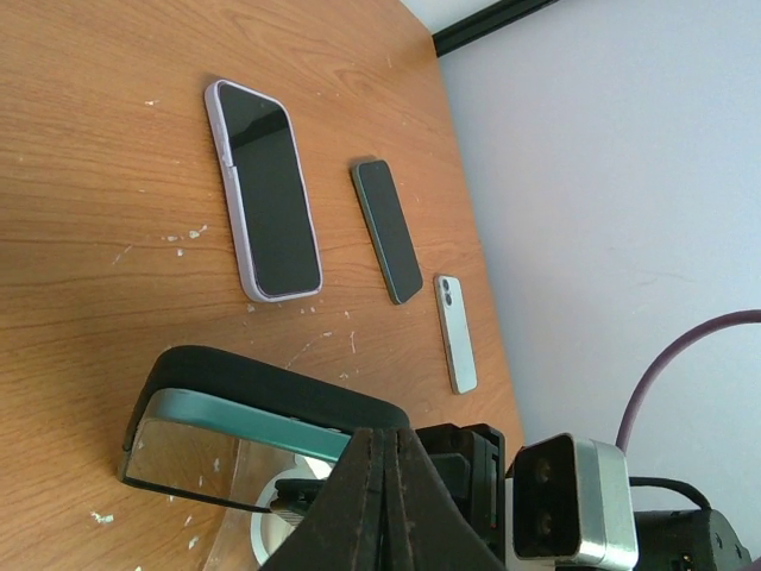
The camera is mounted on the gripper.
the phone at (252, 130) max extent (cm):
15.3
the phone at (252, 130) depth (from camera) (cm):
32.6
